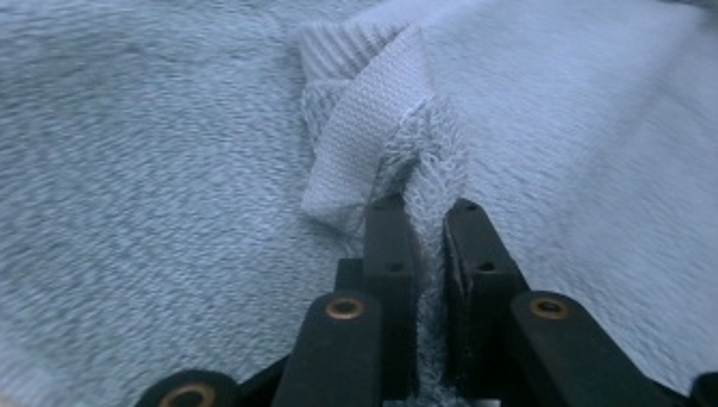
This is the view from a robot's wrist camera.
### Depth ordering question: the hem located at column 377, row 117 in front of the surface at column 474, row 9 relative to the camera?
Yes.

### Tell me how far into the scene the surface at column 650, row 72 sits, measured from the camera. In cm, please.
20.6 cm.

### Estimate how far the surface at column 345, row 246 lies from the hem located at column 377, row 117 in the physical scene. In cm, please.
3.5 cm.

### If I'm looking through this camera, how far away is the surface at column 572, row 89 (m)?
0.184 m.

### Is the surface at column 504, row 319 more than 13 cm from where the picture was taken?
No.

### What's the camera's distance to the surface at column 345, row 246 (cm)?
12.3 cm.

